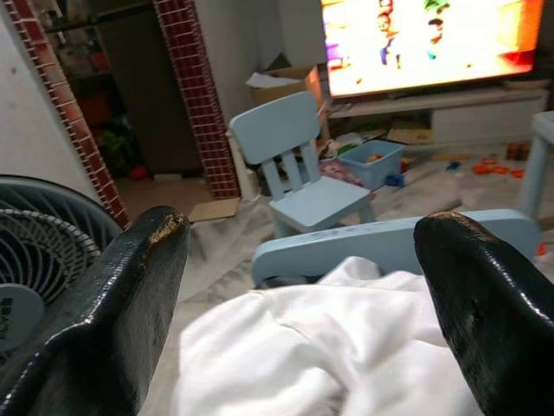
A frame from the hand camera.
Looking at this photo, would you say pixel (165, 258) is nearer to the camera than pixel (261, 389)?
yes
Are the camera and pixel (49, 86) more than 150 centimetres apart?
no
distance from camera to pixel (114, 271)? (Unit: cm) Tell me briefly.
Maybe 6.4 centimetres.
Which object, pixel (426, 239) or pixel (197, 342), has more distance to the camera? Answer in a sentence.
Pixel (197, 342) is farther.
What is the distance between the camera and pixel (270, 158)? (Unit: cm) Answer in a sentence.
Pixel (270, 158) sits about 128.2 centimetres away.
